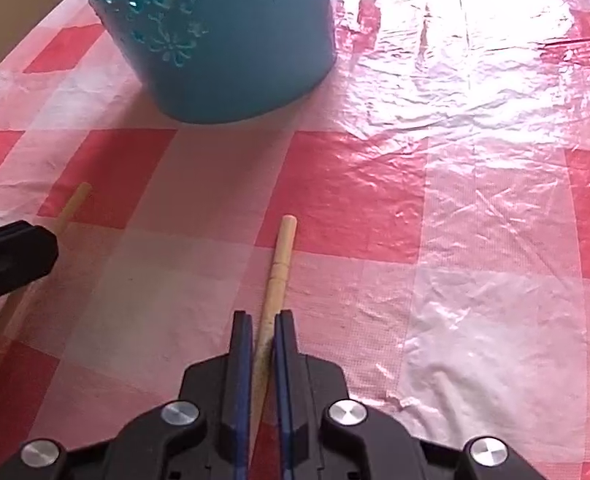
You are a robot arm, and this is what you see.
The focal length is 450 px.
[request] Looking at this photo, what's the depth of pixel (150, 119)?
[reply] It's 8.0 inches away.
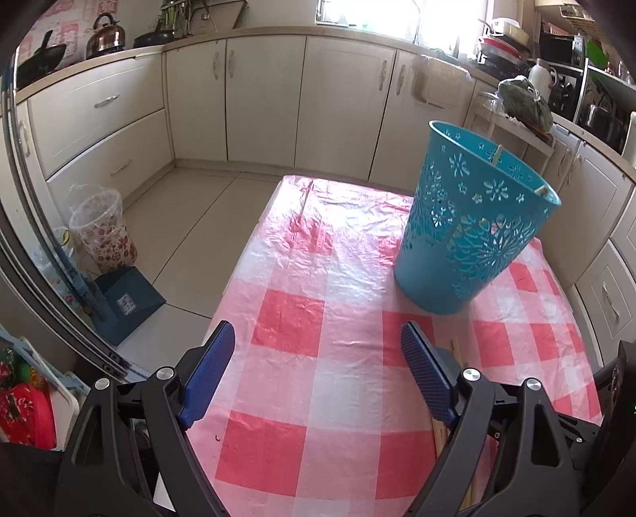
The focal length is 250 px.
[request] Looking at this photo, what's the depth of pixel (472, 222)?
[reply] It's 5.7 inches away.
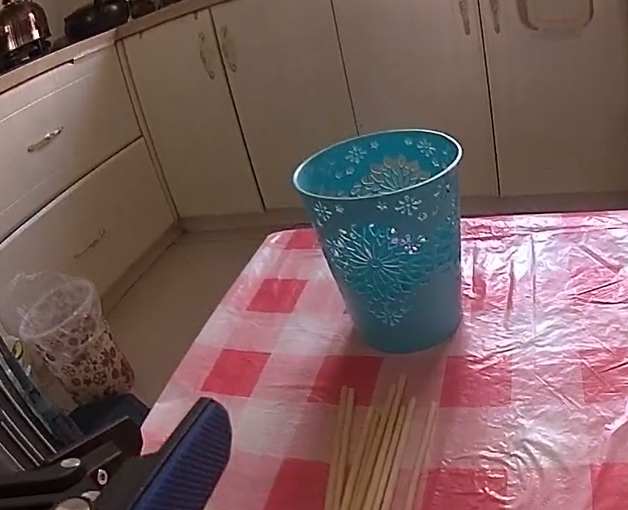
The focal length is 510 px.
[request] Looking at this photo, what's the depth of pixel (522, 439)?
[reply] It's 12.4 inches away.
